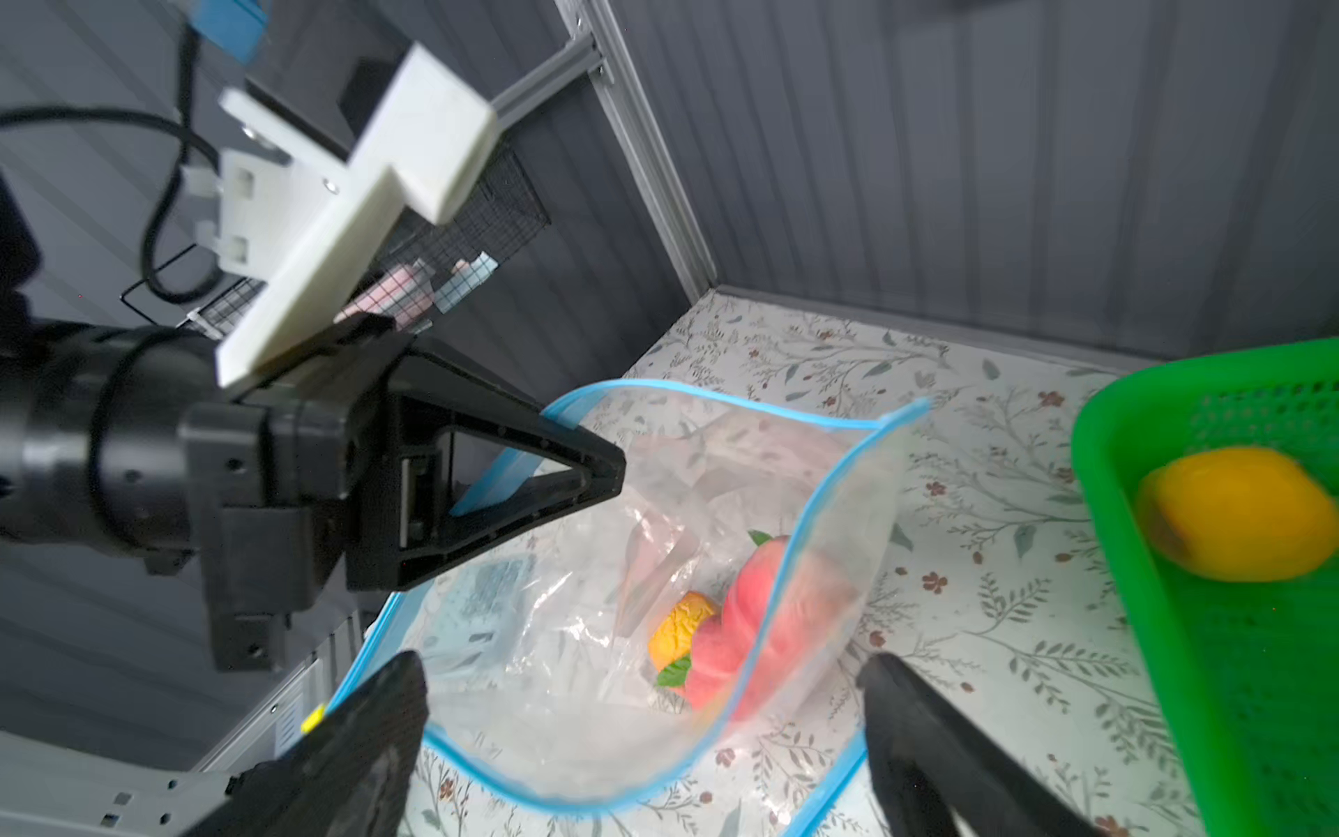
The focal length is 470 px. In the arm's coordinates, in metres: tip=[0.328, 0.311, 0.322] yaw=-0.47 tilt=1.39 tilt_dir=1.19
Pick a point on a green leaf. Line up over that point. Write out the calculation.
Green leaf: pixel (1025, 530)
Spot straight below the gripper: below the picture
Error right in the picture ≈ 0.180 m
Error up in the picture ≈ 0.187 m
Picture right, in the arm's axes = (cos(yaw), sin(yaw)) = (cos(-0.47), sin(-0.47)) = (0.892, -0.453)
Picture up, in the arm's axes = (-sin(yaw), cos(yaw)) = (0.453, 0.892)
Move = error right × picture right + error up × picture up = 0.180 × (0.892, -0.453) + 0.187 × (0.453, 0.892) = (0.245, 0.085) m
New position = tip + move = (0.328, 0.311) + (0.245, 0.085) = (0.573, 0.396) m
Distance to move = √(0.245² + 0.085²) = 0.259 m
Lined up to begin with (within 0.02 m)? 0.259 ≥ 0.02, so no
